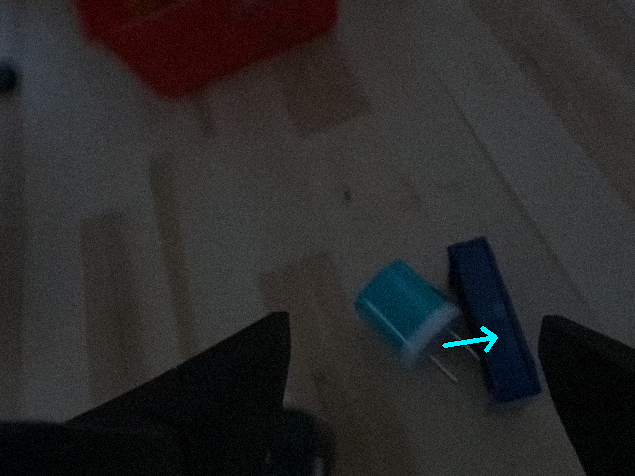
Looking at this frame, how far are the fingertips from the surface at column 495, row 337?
6.3 centimetres
